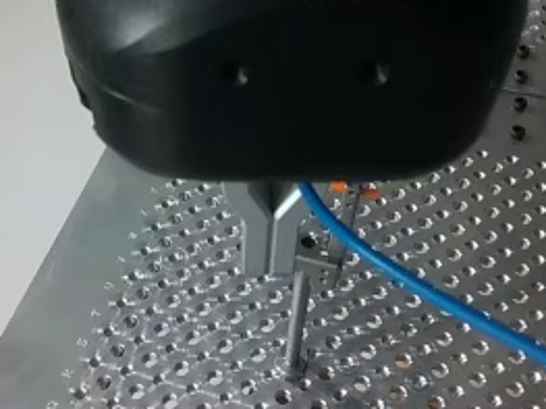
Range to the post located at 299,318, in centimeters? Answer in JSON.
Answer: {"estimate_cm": 31.2}
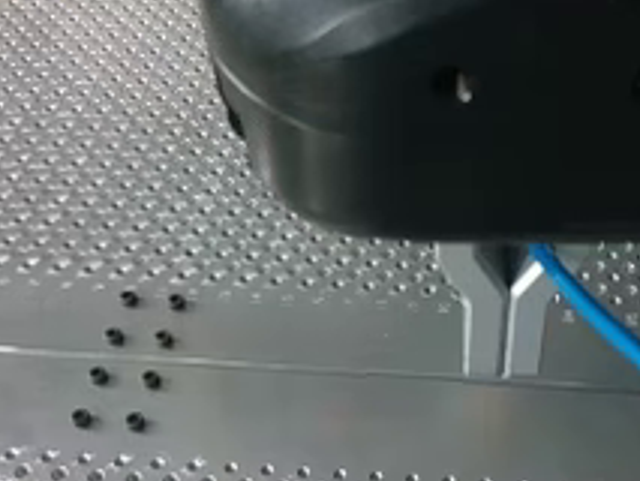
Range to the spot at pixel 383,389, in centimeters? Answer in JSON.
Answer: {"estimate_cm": 53.0}
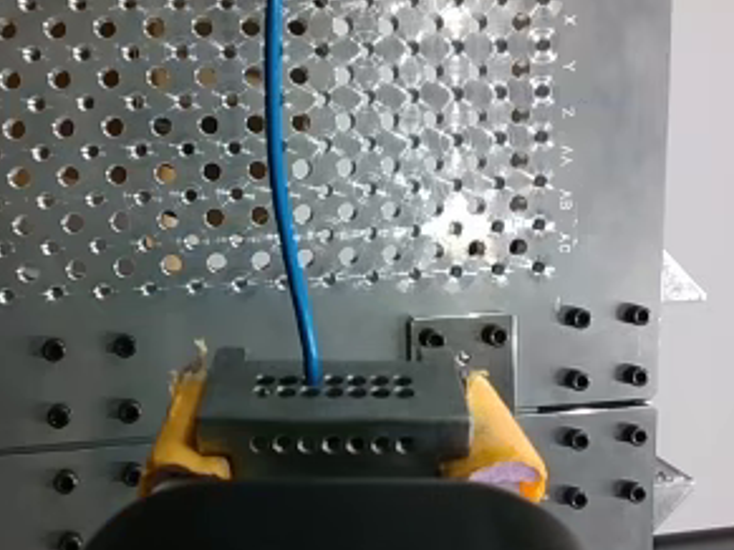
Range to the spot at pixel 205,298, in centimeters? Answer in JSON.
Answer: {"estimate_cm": 33.6}
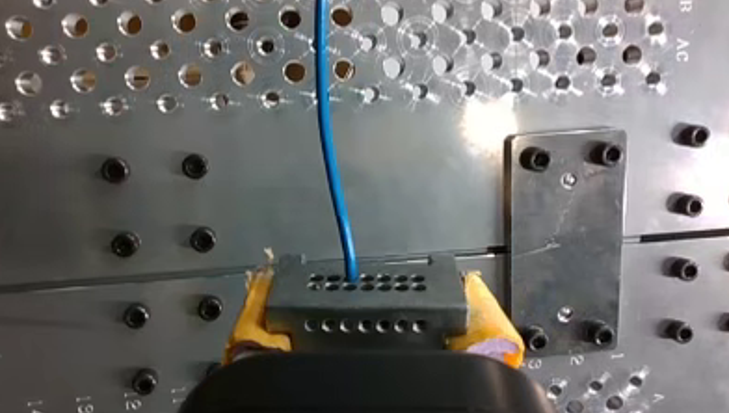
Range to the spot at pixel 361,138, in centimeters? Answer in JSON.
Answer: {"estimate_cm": 23.0}
